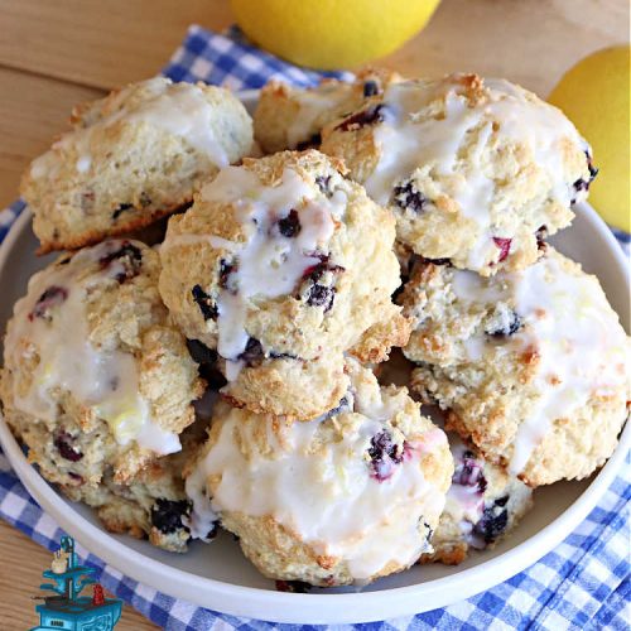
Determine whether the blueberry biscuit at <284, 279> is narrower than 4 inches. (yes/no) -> Yes
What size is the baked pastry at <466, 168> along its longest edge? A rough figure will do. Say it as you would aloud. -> Three inches
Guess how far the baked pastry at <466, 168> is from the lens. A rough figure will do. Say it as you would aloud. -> Sixteen inches
